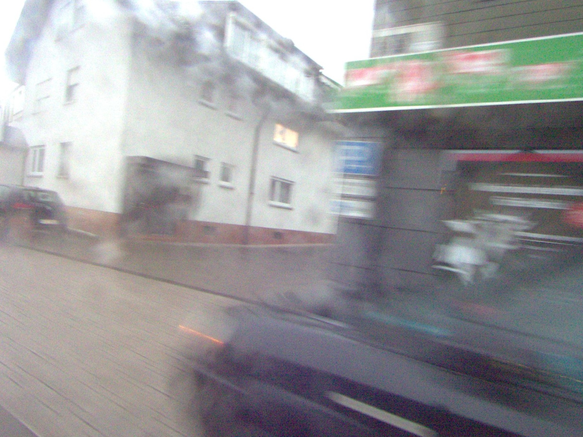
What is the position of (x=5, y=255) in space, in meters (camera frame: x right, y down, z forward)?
(-6.07, 0.75, 7.27)

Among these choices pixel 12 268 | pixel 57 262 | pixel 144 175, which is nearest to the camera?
pixel 12 268

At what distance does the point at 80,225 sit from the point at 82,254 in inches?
181

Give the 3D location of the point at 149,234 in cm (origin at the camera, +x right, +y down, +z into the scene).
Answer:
(-477, 52, 1180)

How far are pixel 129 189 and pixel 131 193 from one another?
20cm

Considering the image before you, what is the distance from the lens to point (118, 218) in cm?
1108

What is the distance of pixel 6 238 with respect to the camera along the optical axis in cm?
941

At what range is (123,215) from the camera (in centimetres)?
1119

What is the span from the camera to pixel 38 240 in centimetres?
961

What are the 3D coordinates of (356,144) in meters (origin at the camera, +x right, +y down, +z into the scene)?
(0.83, -0.93, 4.73)

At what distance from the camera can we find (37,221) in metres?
9.95

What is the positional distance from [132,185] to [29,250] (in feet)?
12.2

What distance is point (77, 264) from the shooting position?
722cm

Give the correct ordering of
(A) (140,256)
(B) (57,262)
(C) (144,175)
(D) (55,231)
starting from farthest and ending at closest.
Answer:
(C) (144,175)
(D) (55,231)
(A) (140,256)
(B) (57,262)

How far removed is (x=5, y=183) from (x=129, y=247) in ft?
33.6

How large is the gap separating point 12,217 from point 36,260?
3.42m

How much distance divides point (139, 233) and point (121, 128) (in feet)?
10.8

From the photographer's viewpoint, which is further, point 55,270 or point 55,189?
point 55,189

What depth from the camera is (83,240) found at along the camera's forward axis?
10733 millimetres

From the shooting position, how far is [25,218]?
31.7 feet

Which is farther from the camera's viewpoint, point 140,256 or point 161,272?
point 140,256

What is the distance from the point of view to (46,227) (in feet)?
33.1

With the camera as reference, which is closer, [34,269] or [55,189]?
[34,269]
